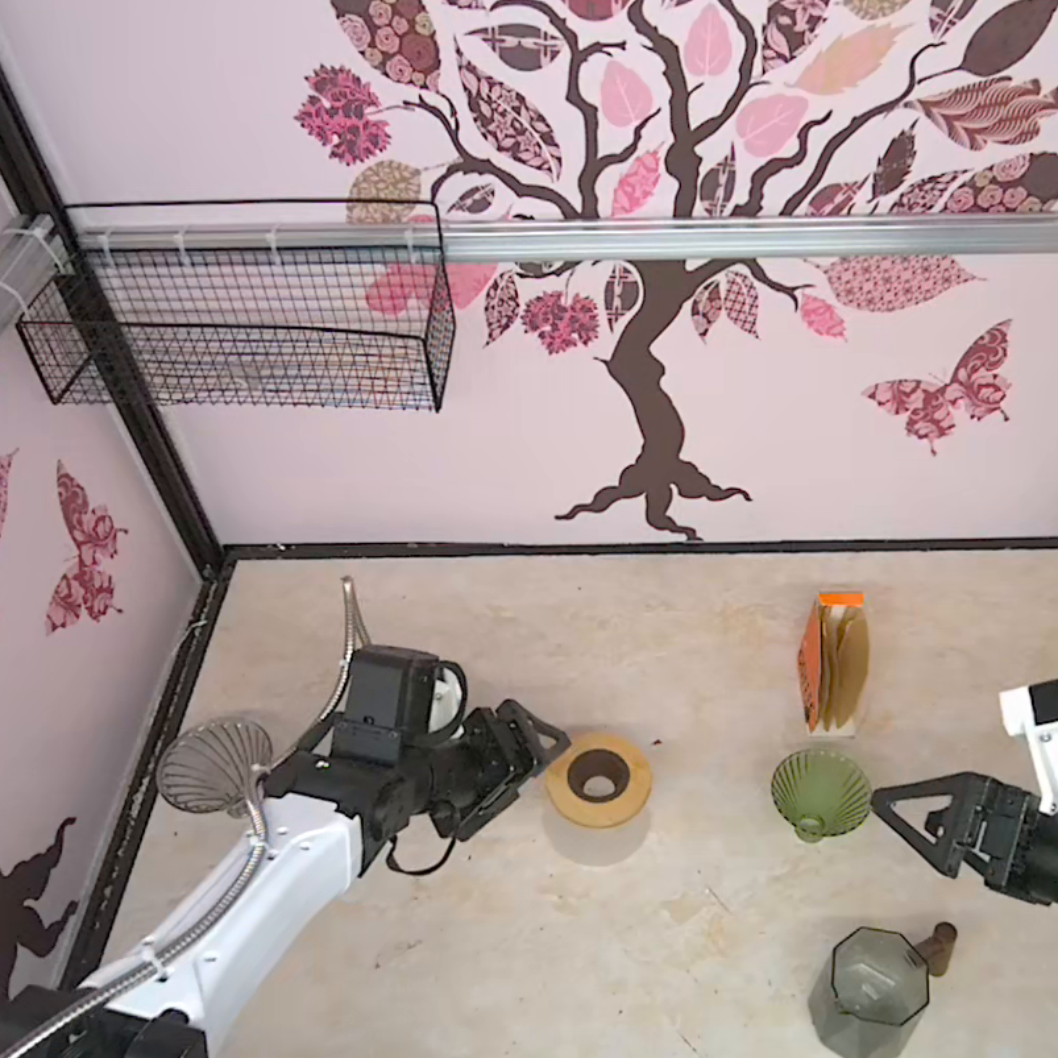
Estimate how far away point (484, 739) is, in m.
0.765
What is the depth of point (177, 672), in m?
1.165
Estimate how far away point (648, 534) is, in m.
1.247
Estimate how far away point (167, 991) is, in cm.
45.1
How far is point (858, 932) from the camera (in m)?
0.816
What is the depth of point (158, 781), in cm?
92.0
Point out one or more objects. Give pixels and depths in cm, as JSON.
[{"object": "brown paper filter stack holder", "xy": [835, 637], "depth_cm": 104.5}, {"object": "grey glass server with knob", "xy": [871, 992], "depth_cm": 92.0}]
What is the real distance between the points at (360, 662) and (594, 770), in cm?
30.7
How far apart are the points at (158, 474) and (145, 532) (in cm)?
7.0
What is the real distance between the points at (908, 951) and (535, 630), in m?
0.559
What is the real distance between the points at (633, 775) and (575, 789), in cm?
5.7
